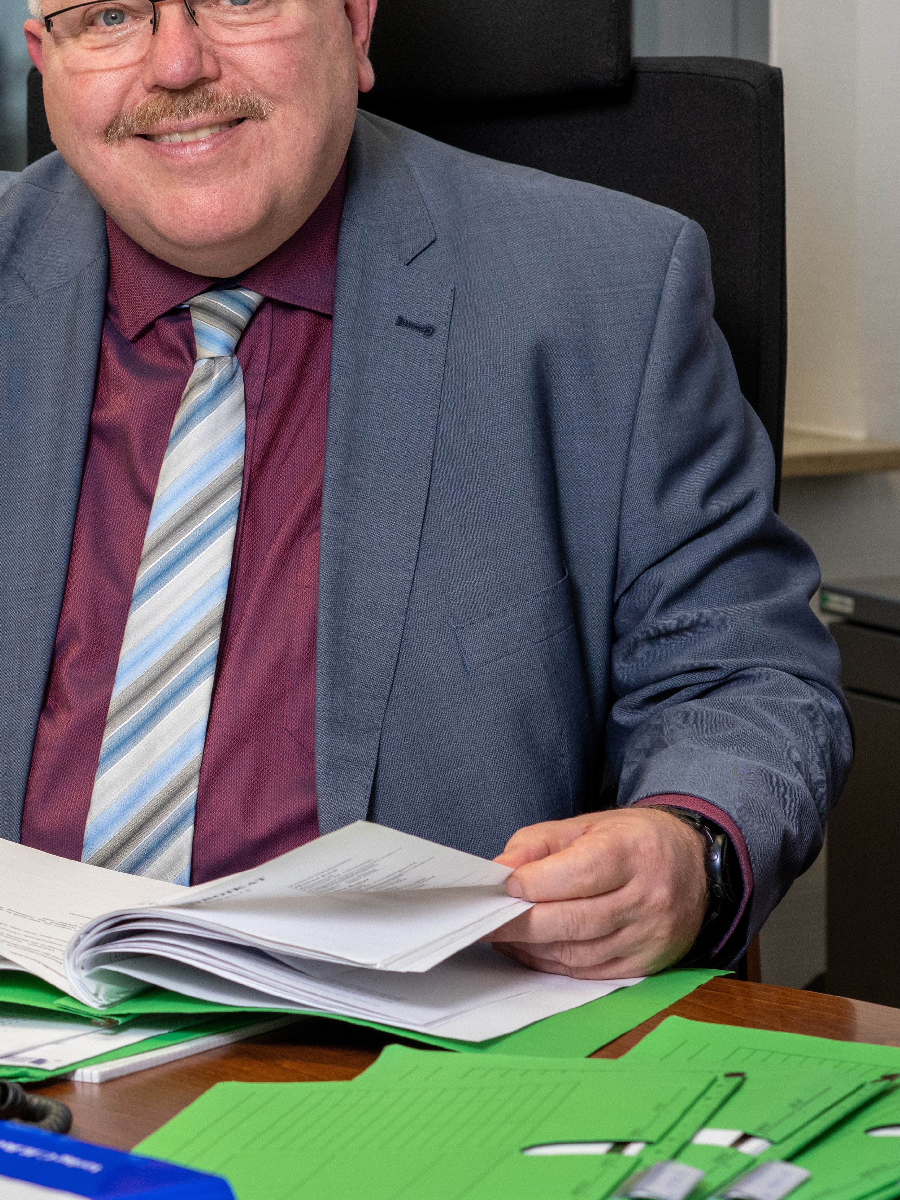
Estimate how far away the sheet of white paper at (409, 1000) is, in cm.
237.8
